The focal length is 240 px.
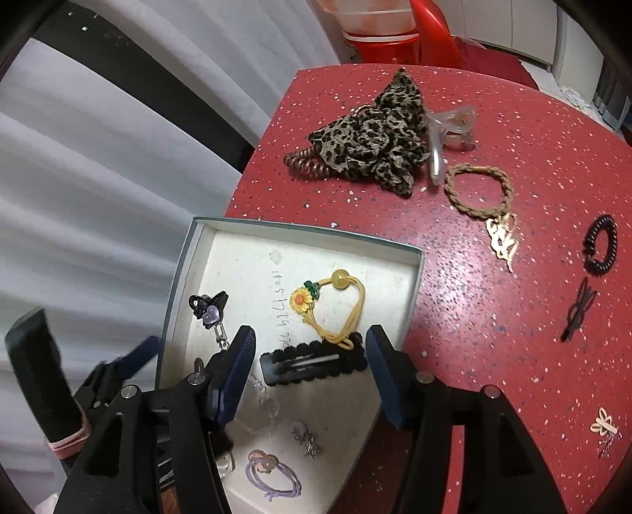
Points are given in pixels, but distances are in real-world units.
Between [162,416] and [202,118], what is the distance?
53.9cm

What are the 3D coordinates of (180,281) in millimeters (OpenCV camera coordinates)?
(-126, 11, 219)

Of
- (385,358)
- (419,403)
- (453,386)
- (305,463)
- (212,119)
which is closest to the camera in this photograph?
(419,403)

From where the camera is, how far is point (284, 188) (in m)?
0.227

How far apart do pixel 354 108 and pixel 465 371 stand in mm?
265

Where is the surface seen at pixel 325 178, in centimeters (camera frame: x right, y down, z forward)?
(1.5, -8.3, 20.9)

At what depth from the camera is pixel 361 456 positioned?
0.468 feet

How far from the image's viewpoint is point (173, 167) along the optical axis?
326 millimetres

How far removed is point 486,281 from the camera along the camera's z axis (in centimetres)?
13.6

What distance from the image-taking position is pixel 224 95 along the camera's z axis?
0.358 metres

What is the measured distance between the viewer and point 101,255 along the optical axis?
0.246m

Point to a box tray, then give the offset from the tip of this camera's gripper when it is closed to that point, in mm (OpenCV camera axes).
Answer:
(186, 253), offset (-122, -53, 91)

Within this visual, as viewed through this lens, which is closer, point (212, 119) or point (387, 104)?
point (387, 104)

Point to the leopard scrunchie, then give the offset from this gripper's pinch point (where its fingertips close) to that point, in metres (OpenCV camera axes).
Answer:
[375,138], offset (0.051, -0.137, 0.033)

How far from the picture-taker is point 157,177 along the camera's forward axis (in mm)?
314

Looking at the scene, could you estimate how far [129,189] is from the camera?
10.35 inches

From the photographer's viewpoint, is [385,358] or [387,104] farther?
[387,104]

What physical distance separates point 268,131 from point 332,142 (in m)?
0.125

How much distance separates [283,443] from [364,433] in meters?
0.071
